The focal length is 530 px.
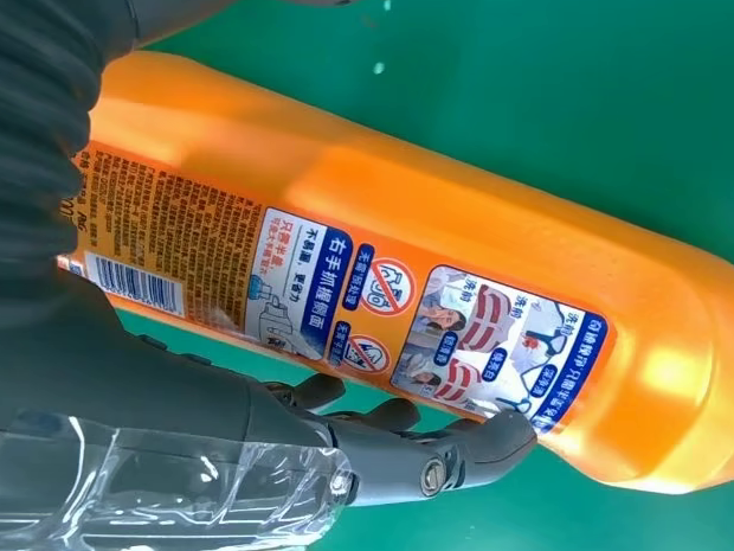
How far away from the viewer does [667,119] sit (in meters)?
0.168

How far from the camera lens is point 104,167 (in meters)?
0.150

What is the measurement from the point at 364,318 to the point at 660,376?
0.275ft

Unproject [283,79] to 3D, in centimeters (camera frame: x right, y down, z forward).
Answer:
(-2.9, -6.7, 18.2)

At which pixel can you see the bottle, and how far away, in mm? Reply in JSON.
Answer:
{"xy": [448, 213], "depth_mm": 147}

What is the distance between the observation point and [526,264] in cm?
14.6

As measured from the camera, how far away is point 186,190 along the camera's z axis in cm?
14.8

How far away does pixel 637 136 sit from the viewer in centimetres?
17.1

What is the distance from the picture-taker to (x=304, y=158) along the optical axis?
147mm

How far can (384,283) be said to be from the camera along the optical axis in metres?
0.148

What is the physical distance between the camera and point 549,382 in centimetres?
15.3

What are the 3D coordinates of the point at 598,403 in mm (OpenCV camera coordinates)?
(68, 37, 153)

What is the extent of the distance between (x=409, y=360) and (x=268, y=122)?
0.080m

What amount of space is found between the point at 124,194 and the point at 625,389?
0.153 m

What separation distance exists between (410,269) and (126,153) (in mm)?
85
